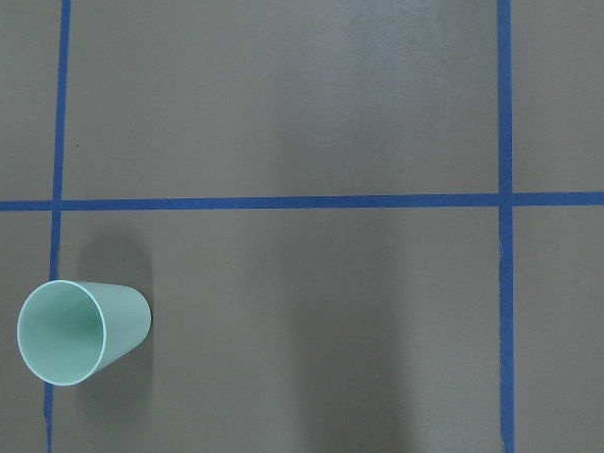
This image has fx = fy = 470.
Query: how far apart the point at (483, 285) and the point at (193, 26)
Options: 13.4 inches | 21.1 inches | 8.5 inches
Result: 13.4 inches
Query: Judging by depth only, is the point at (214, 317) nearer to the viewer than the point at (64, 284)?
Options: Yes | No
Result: No
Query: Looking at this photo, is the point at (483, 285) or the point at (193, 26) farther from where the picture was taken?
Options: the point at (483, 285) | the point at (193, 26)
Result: the point at (193, 26)
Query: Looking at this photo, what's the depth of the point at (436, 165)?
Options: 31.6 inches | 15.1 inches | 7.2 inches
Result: 15.1 inches
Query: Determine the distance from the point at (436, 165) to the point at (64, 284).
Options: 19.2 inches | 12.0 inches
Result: 12.0 inches
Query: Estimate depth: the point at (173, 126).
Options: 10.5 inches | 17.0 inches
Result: 17.0 inches
